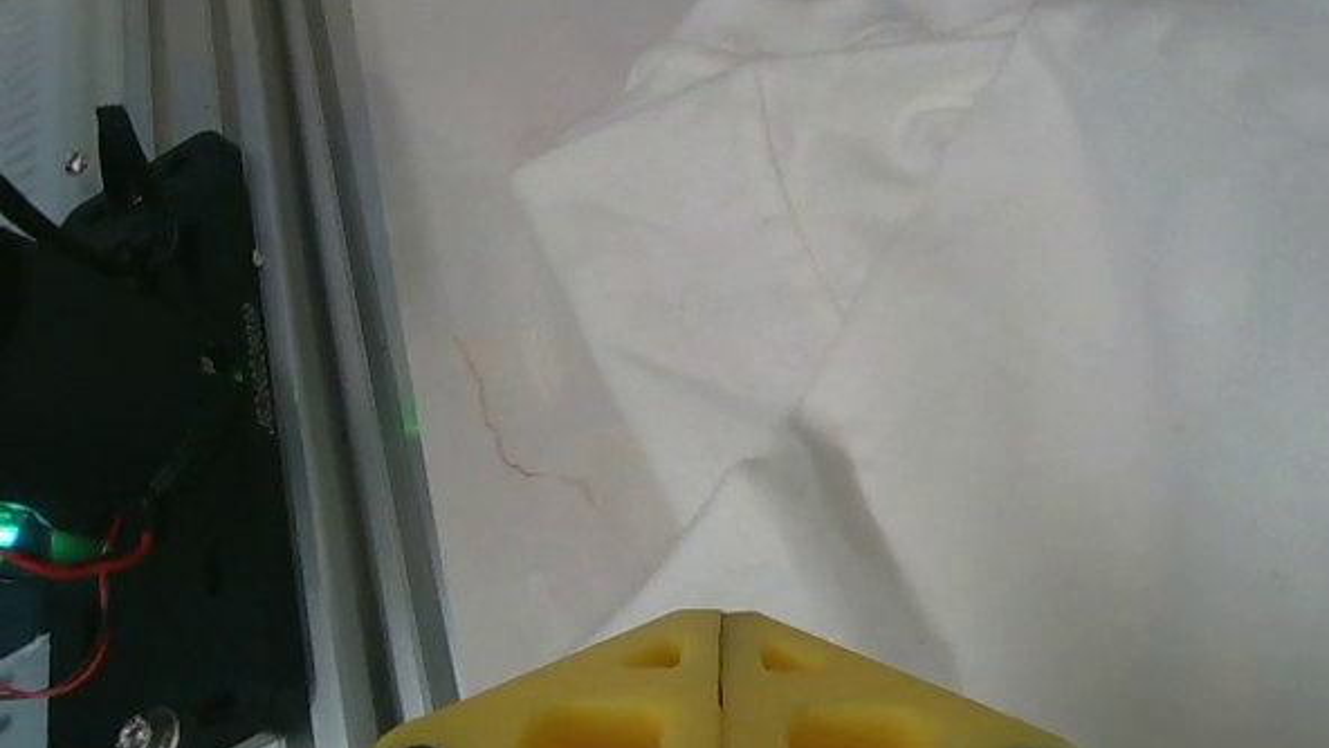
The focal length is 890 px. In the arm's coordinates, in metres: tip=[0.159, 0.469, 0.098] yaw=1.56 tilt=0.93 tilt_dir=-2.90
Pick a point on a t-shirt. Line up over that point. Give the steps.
T-shirt: pixel (1123, 252)
Spot straight below the gripper: (865, 691)
Error right in the image: about 0.056 m
Error up in the image: about 0.074 m
Image right, in the arm's axes = (cos(yaw), sin(yaw)) = (cos(1.56), sin(1.56)) = (0.011, 1.000)
Image up, in the arm's axes = (-sin(yaw), cos(yaw)) = (-1.000, 0.011)
Move = error right * image right + error up * image up = 0.056 * (0.011, 1.000) + 0.074 * (-1.000, 0.011) = (-0.073, 0.057) m
Goal = tip + move = (0.159, 0.469) + (-0.073, 0.057) = (0.086, 0.526) m
Distance to move = sqrt((-0.073)^2 + 0.057^2) = 0.093 m
Lined up already (within 0.02 m)? 0.093 >= 0.02, so no
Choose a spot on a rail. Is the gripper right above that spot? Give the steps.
Rail: pixel (288, 252)
Spot straight below the gripper: (865, 691)
Error right in the image: about -0.169 m
Error up in the image: about 0.126 m
Image right, in the arm's axes = (cos(yaw), sin(yaw)) = (cos(1.56), sin(1.56)) = (0.011, 1.000)
Image up, in the arm's axes = (-sin(yaw), cos(yaw)) = (-1.000, 0.011)
Move = error right * image right + error up * image up = -0.169 * (0.011, 1.000) + 0.126 * (-1.000, 0.011) = (-0.128, -0.168) m
Goal = tip + move = (0.159, 0.469) + (-0.128, -0.168) = (0.031, 0.301) m
Distance to move = sqrt((-0.128)^2 + (-0.168)^2) = 0.211 m
Lined up (within 0.02 m)? 0.211 >= 0.02, so no
